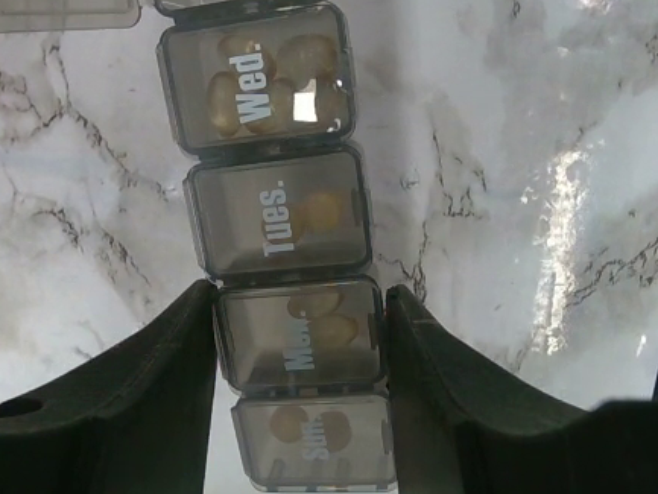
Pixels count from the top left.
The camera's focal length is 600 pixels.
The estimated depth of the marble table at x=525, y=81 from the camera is 17.6 centimeters.
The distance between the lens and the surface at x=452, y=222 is 18.9 centimeters.
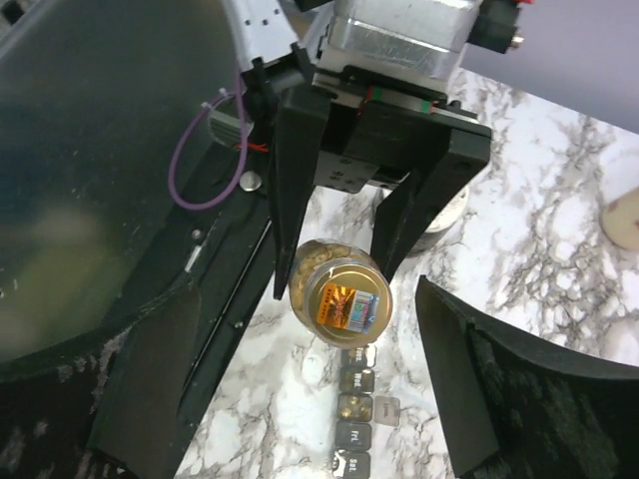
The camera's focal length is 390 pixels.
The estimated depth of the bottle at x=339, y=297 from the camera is 17.2 centimeters.
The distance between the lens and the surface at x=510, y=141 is 59.6 centimeters.
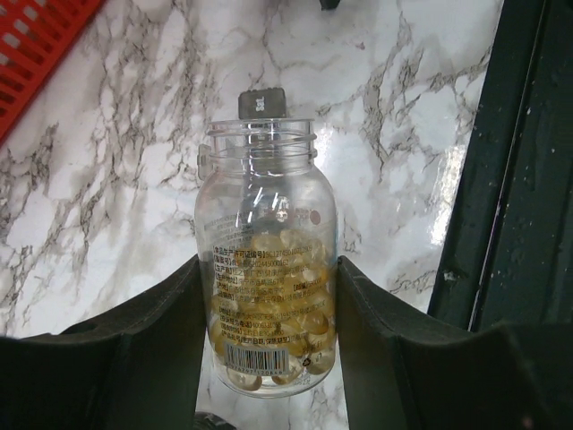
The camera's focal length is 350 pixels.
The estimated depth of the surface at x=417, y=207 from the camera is 28.1 centimeters.
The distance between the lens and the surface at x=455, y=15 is 30.5 centimeters.
